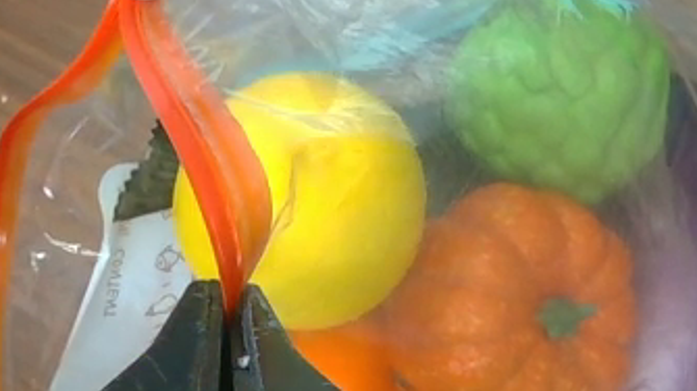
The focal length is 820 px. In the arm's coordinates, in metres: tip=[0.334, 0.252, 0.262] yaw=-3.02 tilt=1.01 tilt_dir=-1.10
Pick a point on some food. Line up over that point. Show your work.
Food: at (531, 300)
Spot straight below the gripper: (411, 274)
Gap right in the picture ~ 0.033 m
Gap up in the picture ~ -0.008 m
Picture right, in the arm's axes = (cos(yaw), sin(yaw)) = (cos(-3.02), sin(-3.02)) = (-0.993, -0.121)
Picture up, in the arm's axes = (-sin(yaw), cos(yaw)) = (0.121, -0.993)
Move = gap right * picture right + gap up * picture up = 0.033 * (-0.993, -0.121) + (-0.008) * (0.121, -0.993) = (-0.034, 0.004) m
Target = tip + move = (0.334, 0.252) + (-0.034, 0.004) = (0.300, 0.256) m
Distance to move = sqrt((-0.034)**2 + 0.004**2) = 0.034 m
Lined up before the move (within 0.02 m)? 0.034 >= 0.02, so no
